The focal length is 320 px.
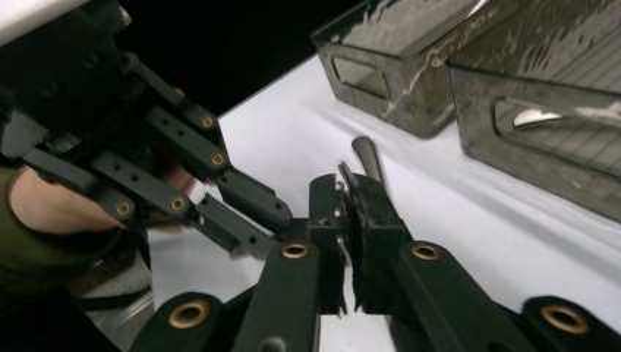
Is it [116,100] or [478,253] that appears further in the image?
[478,253]

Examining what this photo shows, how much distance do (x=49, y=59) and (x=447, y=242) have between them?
0.714 ft

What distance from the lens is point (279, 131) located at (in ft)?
1.268

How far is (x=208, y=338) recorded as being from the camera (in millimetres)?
51

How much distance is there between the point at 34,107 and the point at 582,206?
0.883 feet

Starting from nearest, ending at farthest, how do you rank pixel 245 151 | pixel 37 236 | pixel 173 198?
pixel 173 198
pixel 37 236
pixel 245 151

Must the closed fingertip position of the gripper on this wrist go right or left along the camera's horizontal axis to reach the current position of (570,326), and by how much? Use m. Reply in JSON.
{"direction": "right", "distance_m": 0.035}

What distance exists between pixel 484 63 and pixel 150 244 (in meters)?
0.342

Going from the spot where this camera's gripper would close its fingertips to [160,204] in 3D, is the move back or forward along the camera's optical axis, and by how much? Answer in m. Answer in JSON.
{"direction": "forward", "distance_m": 0.021}

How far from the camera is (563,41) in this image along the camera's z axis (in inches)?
9.63

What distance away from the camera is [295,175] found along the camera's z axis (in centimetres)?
30.9

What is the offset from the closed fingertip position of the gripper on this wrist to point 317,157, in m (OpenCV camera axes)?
(-0.001, -0.028, 0.203)

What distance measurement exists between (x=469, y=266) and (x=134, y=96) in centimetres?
20.1

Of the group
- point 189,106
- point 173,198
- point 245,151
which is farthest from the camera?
point 245,151

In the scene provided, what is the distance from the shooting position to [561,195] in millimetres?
182

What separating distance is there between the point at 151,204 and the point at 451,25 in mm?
406

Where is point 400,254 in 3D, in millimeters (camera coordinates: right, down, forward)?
(20, 17, 71)

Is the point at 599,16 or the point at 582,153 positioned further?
the point at 599,16

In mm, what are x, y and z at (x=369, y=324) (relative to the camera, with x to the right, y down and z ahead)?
(34, 84, 180)

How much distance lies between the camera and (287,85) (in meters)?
0.473

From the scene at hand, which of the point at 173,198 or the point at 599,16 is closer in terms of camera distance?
the point at 173,198

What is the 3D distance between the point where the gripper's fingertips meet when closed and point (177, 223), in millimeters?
73

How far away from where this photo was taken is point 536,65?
0.794 feet

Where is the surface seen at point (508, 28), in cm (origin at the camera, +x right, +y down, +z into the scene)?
(13.3, -9.9, 21.0)

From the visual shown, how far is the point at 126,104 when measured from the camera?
6.05 inches

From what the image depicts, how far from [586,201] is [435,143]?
0.356 ft

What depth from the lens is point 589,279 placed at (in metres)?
0.152
